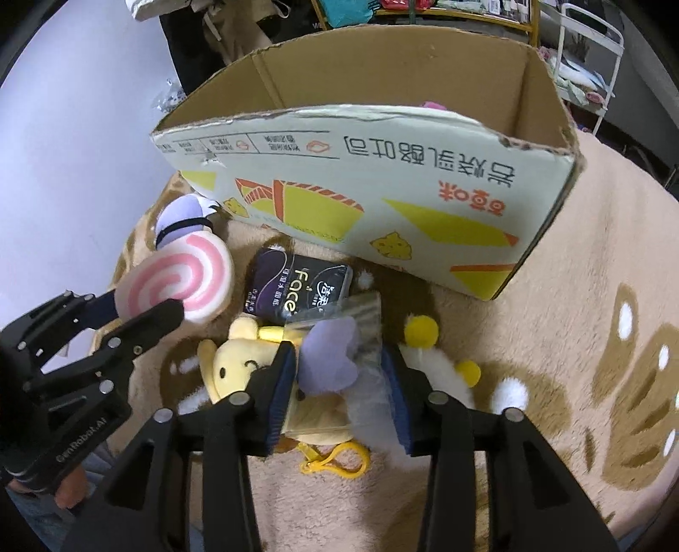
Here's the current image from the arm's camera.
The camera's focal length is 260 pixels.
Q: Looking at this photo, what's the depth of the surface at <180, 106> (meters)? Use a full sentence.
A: The camera sees the surface at <180, 106> at a depth of 0.145m.
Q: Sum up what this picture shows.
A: Black gripper jaws hold a clear bag with a purple item in it, among plush toys and a cardboard box on a soft blanket.
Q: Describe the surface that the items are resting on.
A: They are on a fuzzy beige cloth with brown and white patterns.
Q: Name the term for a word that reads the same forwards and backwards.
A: A palindrome
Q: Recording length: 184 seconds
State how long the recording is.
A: The recording is 184 seconds long.
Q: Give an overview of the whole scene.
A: An open cardboard box with Chinese text and yellow drawings sits at the top of a fuzzy beige cloth, with plush toys and a dark packet labelled Face in front of it. Black gripper jaws at the bottom hold a clear bag, and another black gripper on the left is at a pink and white swirl. Shelves and a white rack are in the background.
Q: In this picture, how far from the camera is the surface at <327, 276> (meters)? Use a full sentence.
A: From the viewpoint of this photo, the surface at <327, 276> is 0.157m away.
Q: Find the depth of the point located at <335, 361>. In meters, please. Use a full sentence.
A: The point located at <335, 361> is at a depth of 0.103m.
